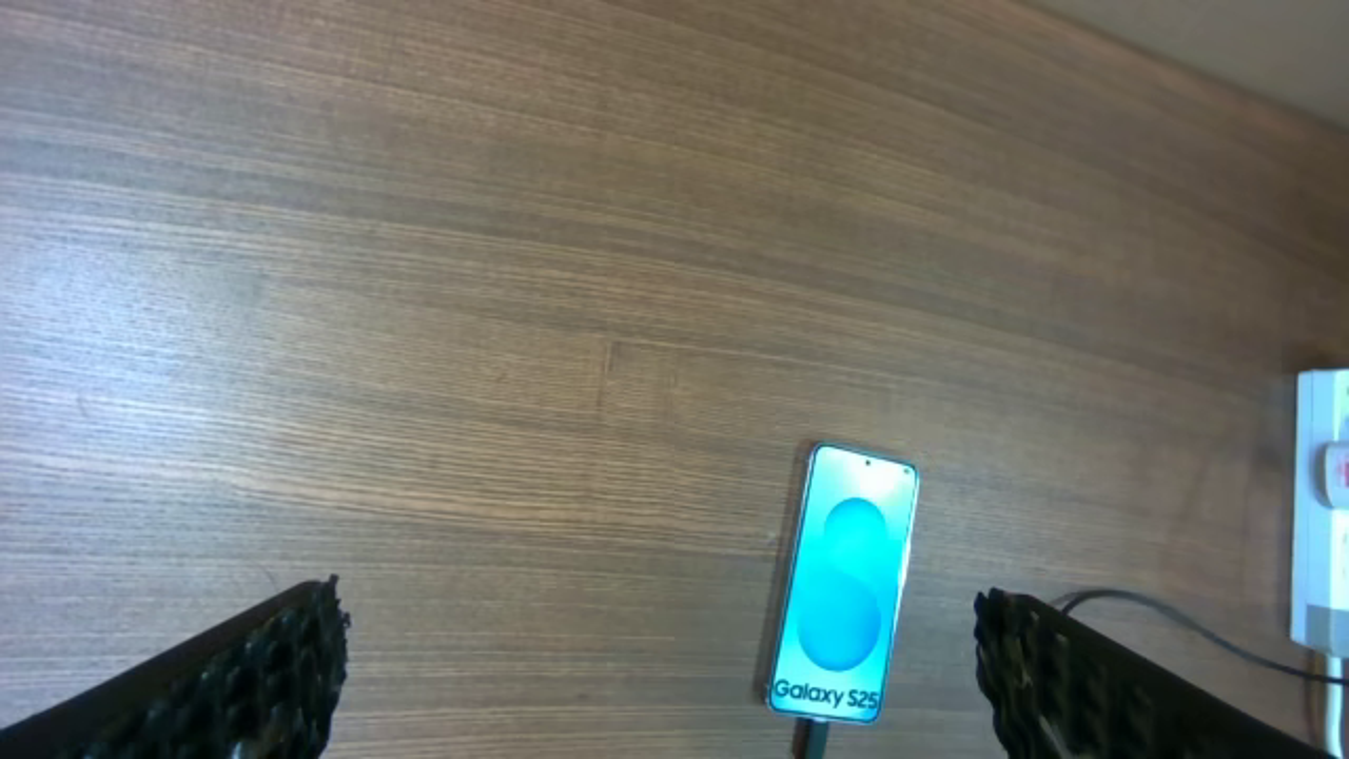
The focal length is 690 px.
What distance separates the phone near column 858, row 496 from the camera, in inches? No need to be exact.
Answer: 15 in
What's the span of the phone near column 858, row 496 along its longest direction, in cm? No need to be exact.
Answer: 15 cm
